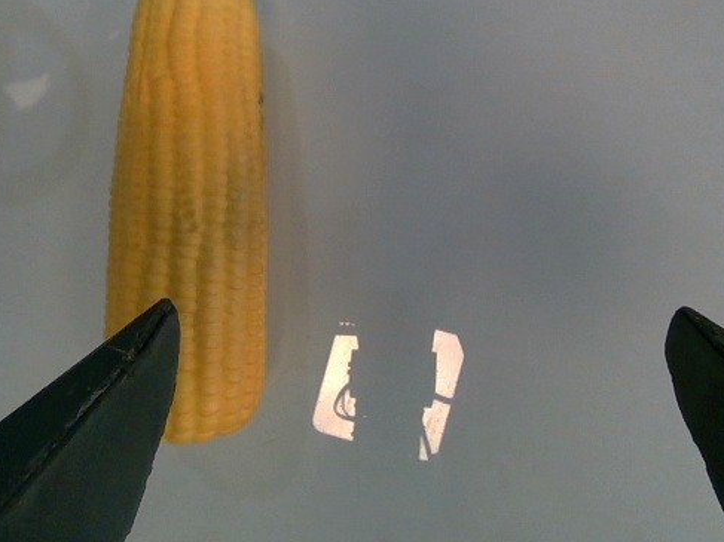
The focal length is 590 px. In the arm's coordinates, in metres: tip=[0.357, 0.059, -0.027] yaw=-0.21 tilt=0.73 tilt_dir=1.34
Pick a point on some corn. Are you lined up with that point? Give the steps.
Corn: at (189, 187)
Where the gripper would land if it went straight down: (384, 318)
Gap right in the picture: about -0.062 m
Gap up in the picture: about 0.037 m
Picture right, in the arm's axes = (cos(yaw), sin(yaw)) = (cos(-0.21), sin(-0.21)) = (0.978, -0.208)
Picture up, in the arm's axes = (-sin(yaw), cos(yaw)) = (0.208, 0.978)
Move = gap right * picture right + gap up * picture up = -0.062 * (0.978, -0.208) + 0.037 * (0.208, 0.978) = (-0.053, 0.049) m
New position = tip + move = (0.357, 0.059) + (-0.053, 0.049) = (0.304, 0.108) m
Distance to move = sqrt((-0.053)^2 + 0.049^2) = 0.072 m
Lined up (within 0.02 m)? 0.072 >= 0.02, so no
